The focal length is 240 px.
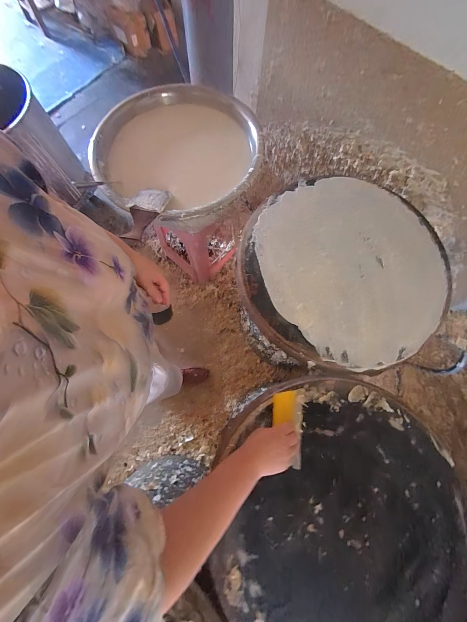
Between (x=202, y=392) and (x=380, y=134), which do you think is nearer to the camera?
(x=380, y=134)

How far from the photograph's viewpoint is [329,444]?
56.0 centimetres

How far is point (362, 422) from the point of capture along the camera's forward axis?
57.7 centimetres

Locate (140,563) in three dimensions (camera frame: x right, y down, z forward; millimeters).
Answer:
(-101, 277, 267)

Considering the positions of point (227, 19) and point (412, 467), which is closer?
point (412, 467)

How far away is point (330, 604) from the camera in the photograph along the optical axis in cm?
48.2

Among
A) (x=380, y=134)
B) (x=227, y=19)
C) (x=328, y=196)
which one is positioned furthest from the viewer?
(x=227, y=19)

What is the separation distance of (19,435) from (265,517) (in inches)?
21.30

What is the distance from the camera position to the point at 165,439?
47.04 inches

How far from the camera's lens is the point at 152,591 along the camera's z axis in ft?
0.89

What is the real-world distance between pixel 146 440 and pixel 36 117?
1.73 m

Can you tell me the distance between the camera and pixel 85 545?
20.0 cm

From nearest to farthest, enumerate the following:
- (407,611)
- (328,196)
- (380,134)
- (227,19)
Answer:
(407,611) → (328,196) → (380,134) → (227,19)

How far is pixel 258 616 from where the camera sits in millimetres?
482

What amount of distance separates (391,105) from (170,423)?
1512mm

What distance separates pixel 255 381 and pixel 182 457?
50.1cm

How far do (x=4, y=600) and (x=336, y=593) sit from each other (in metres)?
0.62

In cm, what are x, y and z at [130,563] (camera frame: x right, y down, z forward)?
(-10.8, 26.6, 25.7)

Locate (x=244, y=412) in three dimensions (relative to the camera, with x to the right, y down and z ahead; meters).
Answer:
(0.027, 0.253, 0.607)

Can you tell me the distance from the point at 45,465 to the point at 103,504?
0.323ft

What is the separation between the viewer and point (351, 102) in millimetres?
834

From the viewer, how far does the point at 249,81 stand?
120.3 centimetres

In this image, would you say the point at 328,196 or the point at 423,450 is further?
the point at 328,196
